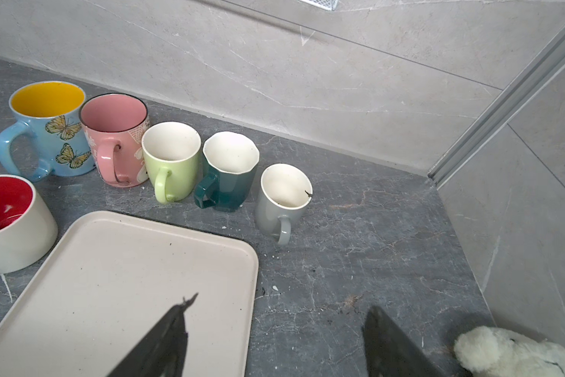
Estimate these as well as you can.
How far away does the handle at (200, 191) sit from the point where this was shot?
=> about 0.352 m
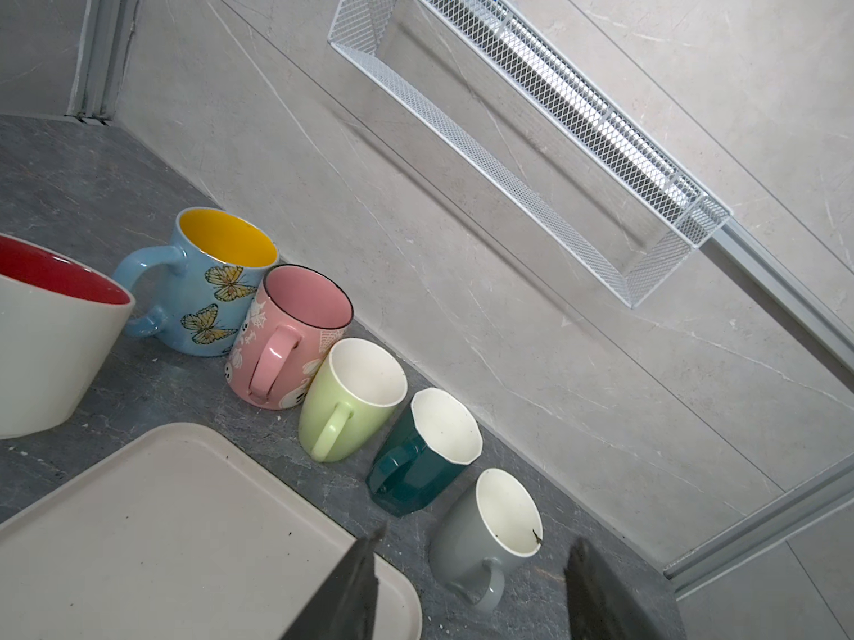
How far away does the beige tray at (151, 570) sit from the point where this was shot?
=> about 0.252 m
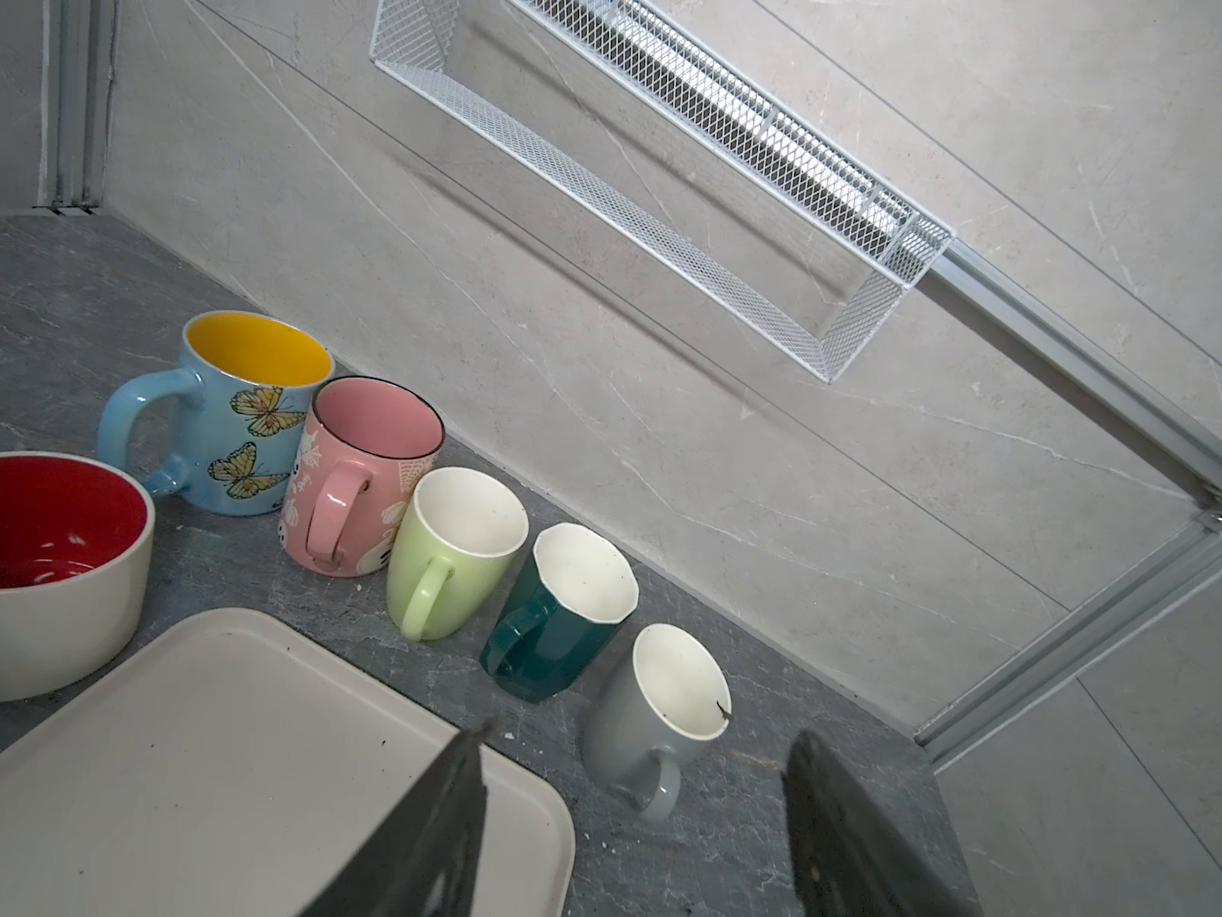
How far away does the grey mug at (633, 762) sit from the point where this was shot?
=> about 0.340 m
